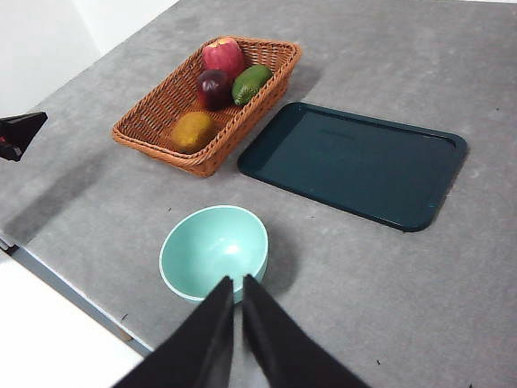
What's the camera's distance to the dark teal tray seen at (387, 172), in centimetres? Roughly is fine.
Approximately 51 cm
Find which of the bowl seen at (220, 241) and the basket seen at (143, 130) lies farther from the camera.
The basket
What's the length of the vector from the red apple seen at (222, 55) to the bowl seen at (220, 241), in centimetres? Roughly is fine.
Approximately 34 cm
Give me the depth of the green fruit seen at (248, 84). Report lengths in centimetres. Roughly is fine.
Approximately 62 cm
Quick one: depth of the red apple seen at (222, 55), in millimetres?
Approximately 666 mm
